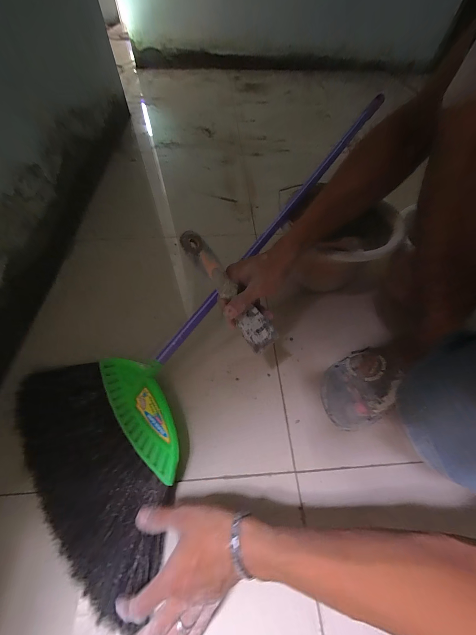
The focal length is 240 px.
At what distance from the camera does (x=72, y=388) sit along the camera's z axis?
0.434m

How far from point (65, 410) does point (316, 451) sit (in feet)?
1.399

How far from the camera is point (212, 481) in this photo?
380 millimetres

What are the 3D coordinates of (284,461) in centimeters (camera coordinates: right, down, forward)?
(7.6, 23.4, 39.7)

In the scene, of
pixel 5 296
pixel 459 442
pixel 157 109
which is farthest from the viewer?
pixel 157 109

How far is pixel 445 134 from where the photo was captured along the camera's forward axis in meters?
0.336

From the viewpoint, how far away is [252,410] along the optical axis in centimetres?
44.6

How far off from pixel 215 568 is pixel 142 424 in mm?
210

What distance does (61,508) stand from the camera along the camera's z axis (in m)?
0.342

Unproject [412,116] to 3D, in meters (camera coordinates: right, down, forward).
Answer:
(0.234, -0.270, 0.328)

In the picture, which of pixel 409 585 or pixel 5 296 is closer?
pixel 409 585

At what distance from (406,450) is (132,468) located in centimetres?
43.9

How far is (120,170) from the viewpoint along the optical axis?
98.8 centimetres

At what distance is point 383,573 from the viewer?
21.4cm

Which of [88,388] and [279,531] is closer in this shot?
[279,531]

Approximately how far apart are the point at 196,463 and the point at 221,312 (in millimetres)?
270

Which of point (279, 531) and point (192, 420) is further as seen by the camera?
point (192, 420)

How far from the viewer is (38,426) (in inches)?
15.85

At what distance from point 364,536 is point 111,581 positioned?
0.306 m

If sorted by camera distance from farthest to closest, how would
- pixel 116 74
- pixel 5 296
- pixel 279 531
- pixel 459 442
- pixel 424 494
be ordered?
pixel 116 74, pixel 5 296, pixel 424 494, pixel 279 531, pixel 459 442

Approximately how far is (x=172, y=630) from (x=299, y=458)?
0.244 m

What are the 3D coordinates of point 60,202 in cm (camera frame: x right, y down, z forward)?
(-47.7, -31.1, 65.9)

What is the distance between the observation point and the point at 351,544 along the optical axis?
237mm
